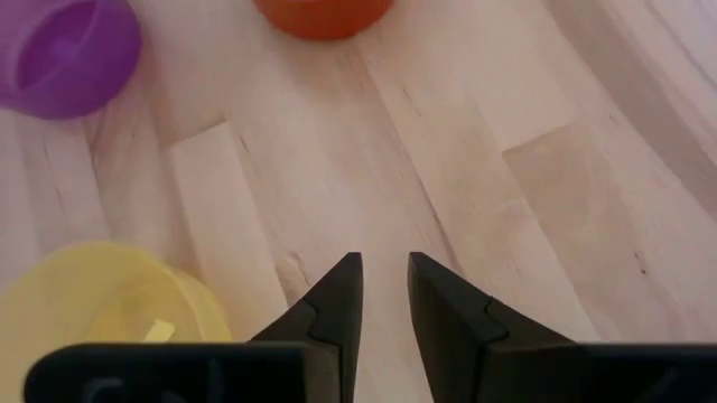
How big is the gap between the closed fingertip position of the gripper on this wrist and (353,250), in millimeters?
85

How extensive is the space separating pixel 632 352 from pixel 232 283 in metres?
0.188

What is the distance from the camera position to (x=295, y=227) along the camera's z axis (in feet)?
0.654

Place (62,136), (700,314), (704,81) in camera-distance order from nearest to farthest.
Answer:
(700,314)
(704,81)
(62,136)

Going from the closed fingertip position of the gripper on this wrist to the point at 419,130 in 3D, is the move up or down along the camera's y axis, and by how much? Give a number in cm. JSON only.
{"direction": "up", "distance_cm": 6.0}

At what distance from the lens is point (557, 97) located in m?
0.199

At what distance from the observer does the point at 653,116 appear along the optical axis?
191 millimetres

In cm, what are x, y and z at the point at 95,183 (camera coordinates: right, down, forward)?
(-15.8, -1.2, 21.9)

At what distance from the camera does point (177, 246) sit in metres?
0.204

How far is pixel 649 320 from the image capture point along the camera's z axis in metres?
0.170

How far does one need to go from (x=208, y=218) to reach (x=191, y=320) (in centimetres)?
5.6

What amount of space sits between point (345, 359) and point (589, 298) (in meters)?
0.158

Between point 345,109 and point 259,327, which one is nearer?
point 259,327

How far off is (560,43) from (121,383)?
0.248 meters

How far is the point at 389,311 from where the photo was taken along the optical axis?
18.4 cm

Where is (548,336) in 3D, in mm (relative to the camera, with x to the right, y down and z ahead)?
(33, 23, 61)

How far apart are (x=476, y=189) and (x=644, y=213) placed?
83 millimetres

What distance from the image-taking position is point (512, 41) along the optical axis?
210 mm

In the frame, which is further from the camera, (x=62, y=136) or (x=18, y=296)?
(x=62, y=136)

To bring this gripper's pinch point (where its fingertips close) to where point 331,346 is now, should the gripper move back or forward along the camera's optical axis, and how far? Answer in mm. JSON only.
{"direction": "back", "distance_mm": 52}

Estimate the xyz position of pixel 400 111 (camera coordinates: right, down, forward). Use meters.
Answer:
(0.026, -0.053, 0.208)

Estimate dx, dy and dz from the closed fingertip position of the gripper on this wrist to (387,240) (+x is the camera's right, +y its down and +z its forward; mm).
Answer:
(6, 1, 83)

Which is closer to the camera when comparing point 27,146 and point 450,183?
point 450,183

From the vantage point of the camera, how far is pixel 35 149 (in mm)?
229

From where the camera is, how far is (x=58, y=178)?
22.2 cm

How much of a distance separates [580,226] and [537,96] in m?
0.075

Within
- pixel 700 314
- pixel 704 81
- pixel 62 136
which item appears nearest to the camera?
pixel 700 314
